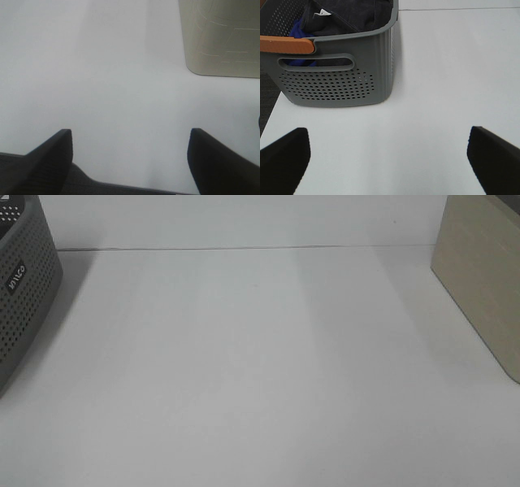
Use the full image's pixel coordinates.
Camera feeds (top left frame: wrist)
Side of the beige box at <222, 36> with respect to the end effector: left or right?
Right

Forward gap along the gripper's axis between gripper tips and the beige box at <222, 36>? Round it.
24 centimetres

